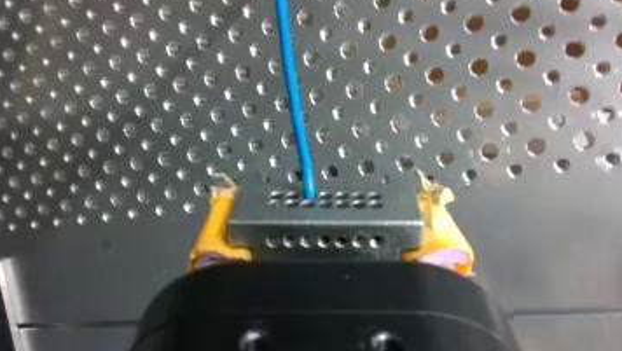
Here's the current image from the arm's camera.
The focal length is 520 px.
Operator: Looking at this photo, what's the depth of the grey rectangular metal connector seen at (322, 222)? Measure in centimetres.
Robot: ~11.0 cm.
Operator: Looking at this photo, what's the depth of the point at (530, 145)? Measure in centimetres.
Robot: ~25.7 cm.
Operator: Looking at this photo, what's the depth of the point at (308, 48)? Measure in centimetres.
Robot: ~28.2 cm.
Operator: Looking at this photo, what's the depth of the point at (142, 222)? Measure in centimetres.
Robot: ~34.7 cm.
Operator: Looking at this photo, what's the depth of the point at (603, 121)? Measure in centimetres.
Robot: ~24.3 cm.
